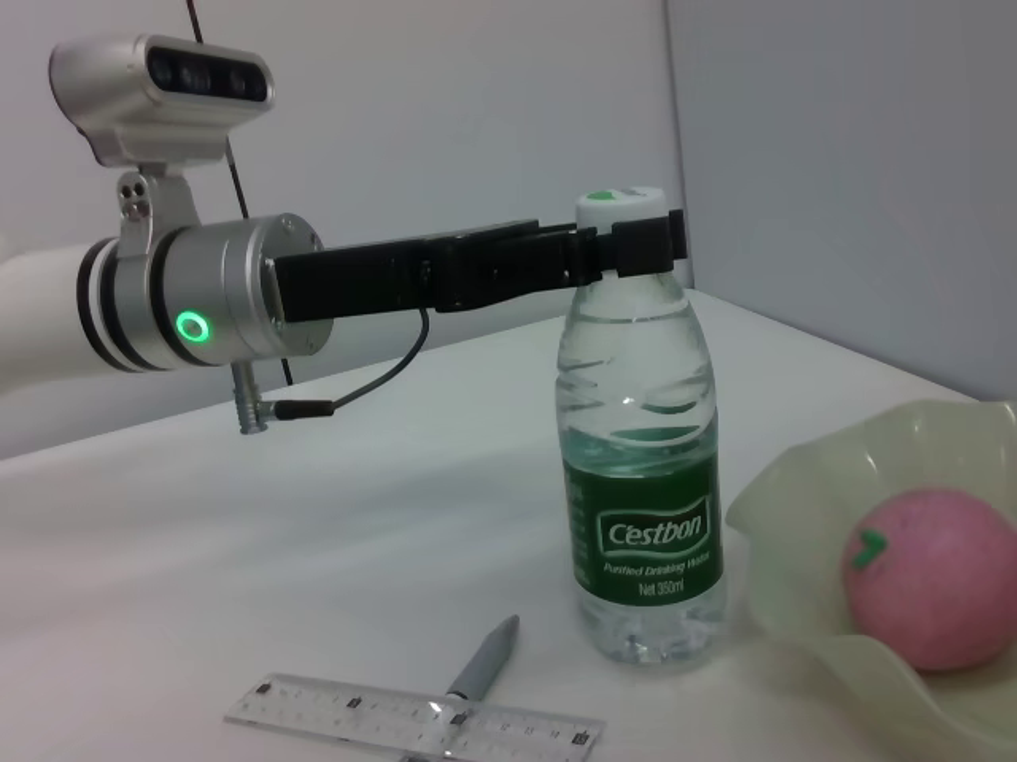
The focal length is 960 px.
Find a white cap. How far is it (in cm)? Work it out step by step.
Pixel: (606, 207)
Edges: (577, 218), (665, 196)
Span in the image = √((665 − 577)² + (218 − 196)²) = 91 px
True span ≈ 3.0 cm
Depth = focal length × true span ÷ span in the image = 960 × 3.0 ÷ 91 = 31.6 cm
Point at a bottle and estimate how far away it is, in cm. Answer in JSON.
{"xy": [638, 396], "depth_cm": 33.9}
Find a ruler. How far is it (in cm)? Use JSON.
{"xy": [421, 726], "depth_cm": 36.0}
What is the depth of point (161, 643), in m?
0.449
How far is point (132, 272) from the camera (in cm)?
36.0
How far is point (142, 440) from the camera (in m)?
0.692
